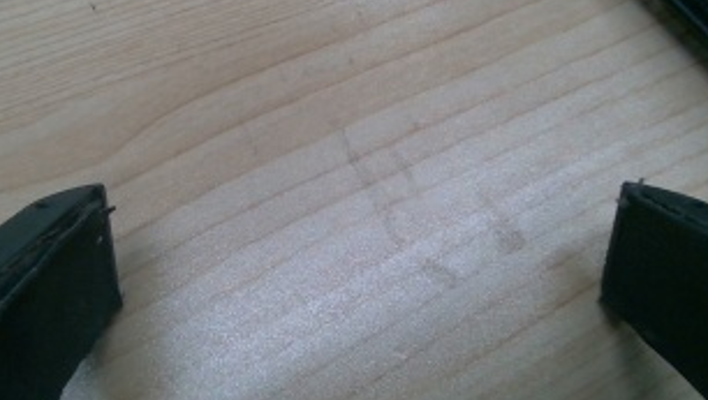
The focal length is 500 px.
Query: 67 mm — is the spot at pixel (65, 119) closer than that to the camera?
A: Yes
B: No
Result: B
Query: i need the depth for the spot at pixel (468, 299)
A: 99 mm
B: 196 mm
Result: A
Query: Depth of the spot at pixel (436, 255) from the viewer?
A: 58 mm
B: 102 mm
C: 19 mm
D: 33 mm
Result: B
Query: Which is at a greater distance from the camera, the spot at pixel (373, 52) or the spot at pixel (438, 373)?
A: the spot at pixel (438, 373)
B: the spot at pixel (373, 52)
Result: B
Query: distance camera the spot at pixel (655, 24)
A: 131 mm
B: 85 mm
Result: A
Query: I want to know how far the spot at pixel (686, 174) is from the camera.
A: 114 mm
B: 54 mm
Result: A
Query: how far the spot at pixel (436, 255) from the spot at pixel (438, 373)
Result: 22 mm
